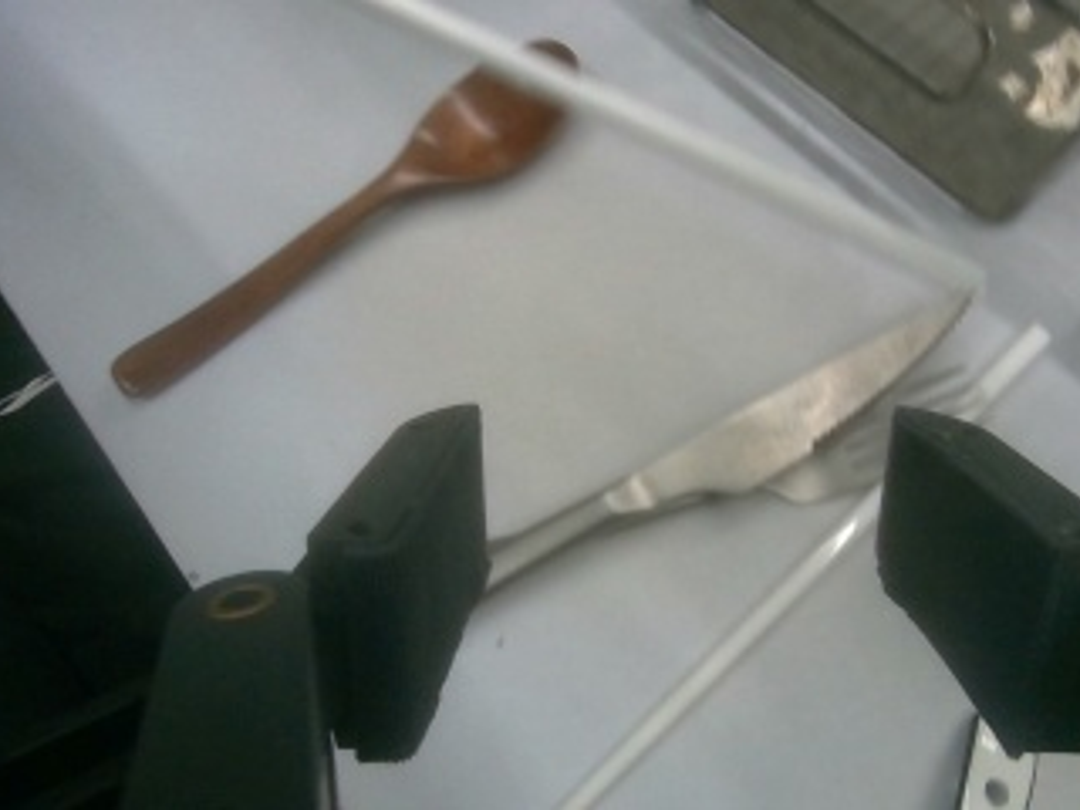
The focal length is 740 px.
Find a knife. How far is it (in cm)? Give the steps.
Pixel: (767, 433)
Endpoints: (717, 424), (750, 487)
Size in pixels = sqrt((750 - 717)^2 + (487 - 424)^2) = 71 px
True size: about 2.0 cm
Depth = focal length * true size / size in pixels = 740 * 2.0 / 71 = 20.8 cm
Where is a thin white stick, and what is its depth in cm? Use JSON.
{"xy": [680, 700], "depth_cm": 19.9}
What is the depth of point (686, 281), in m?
0.241
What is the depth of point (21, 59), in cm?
28.0
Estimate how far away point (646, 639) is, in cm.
20.4
